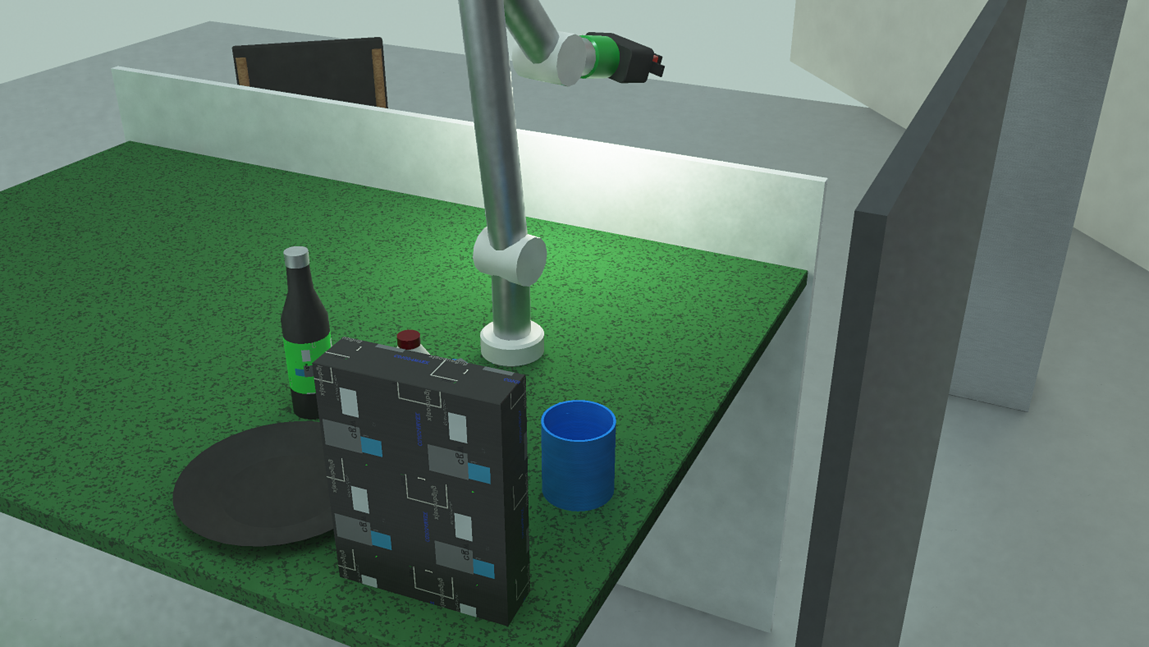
### Distance of the bottle at pixel column 303, row 332 from the lens (meters)? Leave out the unit.
1.4

### Distance of the spot at column 904, row 111 from the lens (meters)? Leave out the unit.
5.1

### Distance of the box at pixel column 427, row 475 from the lens (meters)? Leave out the unit.
1.0

### Distance of the plate at pixel column 258, row 487 from the lens (meters)? Leave out the unit.
1.3

### Distance of the mug at pixel column 578, row 461 from the lens (meters)? Leave out the unit.
1.2

### Distance of the spot at column 702, row 478 from the lens (meters)? Leave out the unit.
2.1

### Is the spot at column 841, row 84 or is the spot at column 387, row 574 the farther one from the camera?
spot at column 841, row 84

